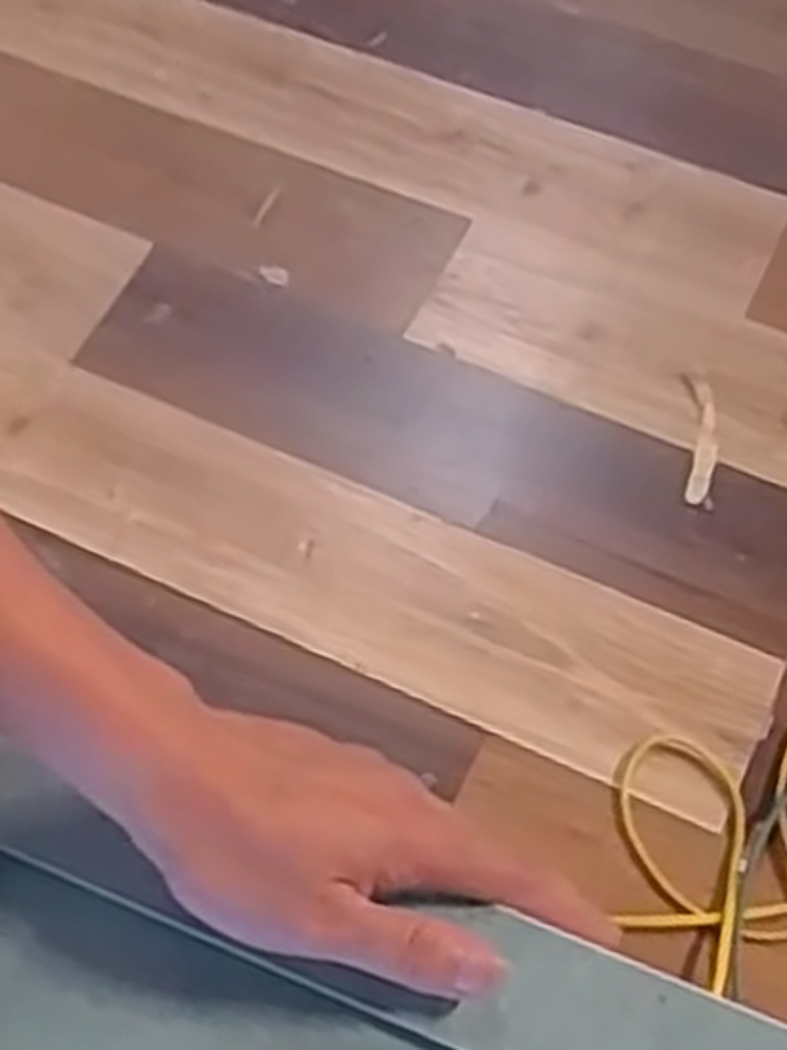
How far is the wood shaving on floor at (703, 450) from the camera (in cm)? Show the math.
Opposite edges: (699, 375), (700, 508)
Physical size ~ 15.1 cm
Size in pixels = sqrt((700 - 699)**2 + (508 - 375)**2) = 133 px
Focal length ~ 1390 px
Distance = focal length * physical size / size in pixels = 1390 * 15.1 / 133 = 157.8 cm
